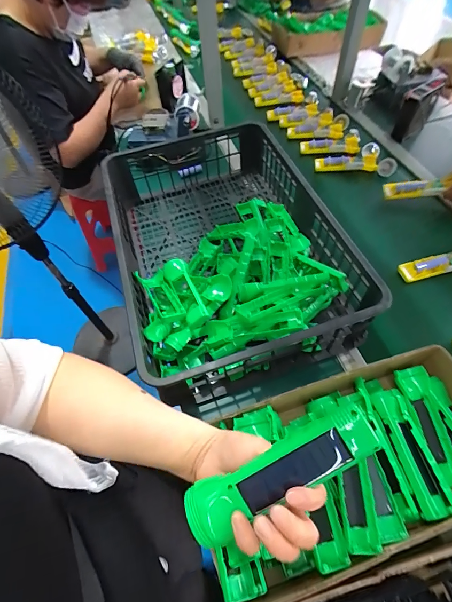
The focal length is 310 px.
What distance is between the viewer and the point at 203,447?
0.302 m

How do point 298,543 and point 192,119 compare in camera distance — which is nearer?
point 298,543

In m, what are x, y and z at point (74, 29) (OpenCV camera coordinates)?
(-0.472, -0.847, 0.975)

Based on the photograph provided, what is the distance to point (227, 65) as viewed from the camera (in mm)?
1172

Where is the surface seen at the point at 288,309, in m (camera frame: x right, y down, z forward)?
(0.103, 0.015, 0.516)

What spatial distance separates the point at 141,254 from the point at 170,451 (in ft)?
1.720

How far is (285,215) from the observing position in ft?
2.438

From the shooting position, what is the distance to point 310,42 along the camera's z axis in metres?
1.119

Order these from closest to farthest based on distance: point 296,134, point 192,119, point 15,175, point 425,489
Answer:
point 425,489, point 192,119, point 296,134, point 15,175

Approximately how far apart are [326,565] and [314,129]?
3.145 ft

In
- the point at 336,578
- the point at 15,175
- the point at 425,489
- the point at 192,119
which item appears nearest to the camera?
the point at 336,578

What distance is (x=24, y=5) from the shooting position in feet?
3.247

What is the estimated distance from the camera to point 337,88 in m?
0.977

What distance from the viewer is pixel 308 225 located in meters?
0.656

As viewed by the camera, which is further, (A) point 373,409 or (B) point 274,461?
(A) point 373,409

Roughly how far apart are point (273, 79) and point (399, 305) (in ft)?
2.776

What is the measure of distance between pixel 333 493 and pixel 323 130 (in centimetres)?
88.7

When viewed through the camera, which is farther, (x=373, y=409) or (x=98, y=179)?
(x=98, y=179)

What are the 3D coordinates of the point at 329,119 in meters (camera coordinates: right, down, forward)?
(0.304, -0.532, 0.914)

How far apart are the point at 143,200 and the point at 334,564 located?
2.682 ft

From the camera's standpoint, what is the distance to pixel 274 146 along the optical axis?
70.0 cm

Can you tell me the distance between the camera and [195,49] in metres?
1.181

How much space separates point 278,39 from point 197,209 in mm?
802
